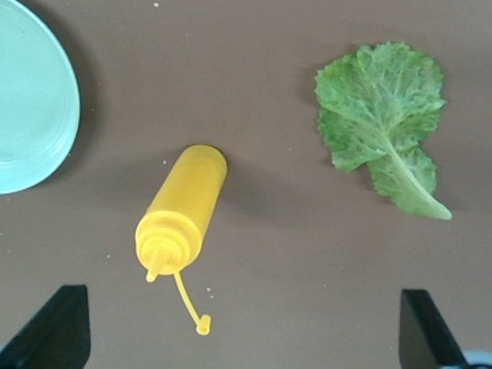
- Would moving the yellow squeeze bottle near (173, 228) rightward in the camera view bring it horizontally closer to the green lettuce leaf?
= yes
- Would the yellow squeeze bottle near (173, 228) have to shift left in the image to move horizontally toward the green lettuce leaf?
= no
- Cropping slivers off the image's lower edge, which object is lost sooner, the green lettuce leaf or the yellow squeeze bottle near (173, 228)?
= the yellow squeeze bottle
